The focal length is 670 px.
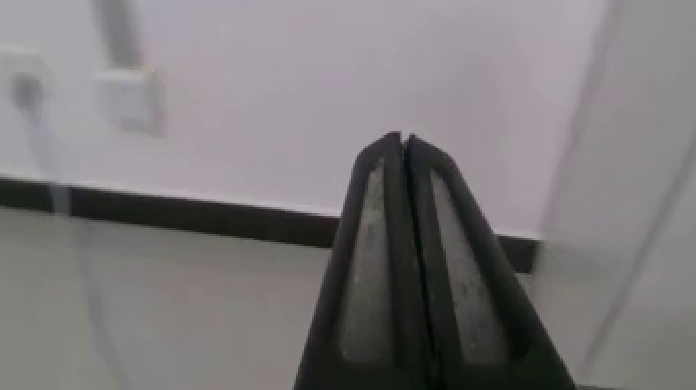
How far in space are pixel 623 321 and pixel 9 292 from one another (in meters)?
0.858

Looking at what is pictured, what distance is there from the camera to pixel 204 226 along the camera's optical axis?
1069mm

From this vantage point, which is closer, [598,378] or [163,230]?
[598,378]

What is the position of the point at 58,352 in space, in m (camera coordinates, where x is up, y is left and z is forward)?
(-0.224, 0.413, 0.950)

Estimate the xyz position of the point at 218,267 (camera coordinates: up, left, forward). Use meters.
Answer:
(-0.114, 0.203, 1.049)

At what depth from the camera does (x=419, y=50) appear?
0.825 metres

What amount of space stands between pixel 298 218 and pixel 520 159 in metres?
0.345

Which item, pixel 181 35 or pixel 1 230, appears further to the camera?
pixel 1 230

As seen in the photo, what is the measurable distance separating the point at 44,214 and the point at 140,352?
0.313 m

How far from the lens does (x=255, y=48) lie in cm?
84.9

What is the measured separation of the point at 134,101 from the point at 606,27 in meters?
0.607

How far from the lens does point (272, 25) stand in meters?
0.826

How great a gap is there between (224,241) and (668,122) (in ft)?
2.313

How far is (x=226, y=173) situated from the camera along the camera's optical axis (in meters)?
1.001

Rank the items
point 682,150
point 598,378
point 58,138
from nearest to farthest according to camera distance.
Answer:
point 682,150
point 598,378
point 58,138

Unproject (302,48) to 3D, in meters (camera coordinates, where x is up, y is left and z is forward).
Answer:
(0.185, 0.057, 0.842)

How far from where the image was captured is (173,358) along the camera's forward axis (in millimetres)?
950

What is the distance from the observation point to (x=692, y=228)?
590 millimetres

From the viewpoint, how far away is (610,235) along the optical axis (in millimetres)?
705

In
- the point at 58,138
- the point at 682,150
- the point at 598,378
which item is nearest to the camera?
the point at 682,150

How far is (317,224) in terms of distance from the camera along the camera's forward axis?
1039 millimetres

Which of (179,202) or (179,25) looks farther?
(179,202)

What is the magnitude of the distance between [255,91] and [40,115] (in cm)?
33.2
